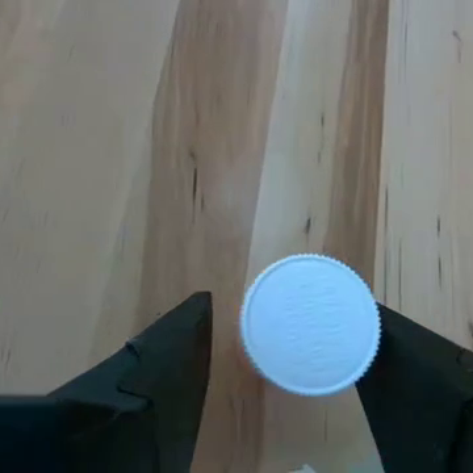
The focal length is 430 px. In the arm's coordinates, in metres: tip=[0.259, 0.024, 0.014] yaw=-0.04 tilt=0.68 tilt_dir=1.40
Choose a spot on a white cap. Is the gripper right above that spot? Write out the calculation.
White cap: pixel (310, 310)
Going straight down, the gripper lands at: (286, 314)
Error right in the image ≈ -0.002 m
Error up in the image ≈ -0.005 m
Image right, in the arm's axes = (cos(yaw), sin(yaw)) = (cos(-0.04), sin(-0.04)) = (0.999, -0.040)
Image up, in the arm's axes = (-sin(yaw), cos(yaw)) = (0.040, 0.999)
Move = error right × image right + error up × image up = -0.002 × (0.999, -0.040) + (-0.005) × (0.040, 0.999) = (-0.002, -0.005) m
Goal = tip + move = (0.259, 0.024) + (-0.002, -0.005) = (0.257, 0.019) m
Distance to move = √((-0.002)² + (-0.005)²) = 0.005 m
Lined up (within 0.02 m)? 0.005 < 0.02, so yes
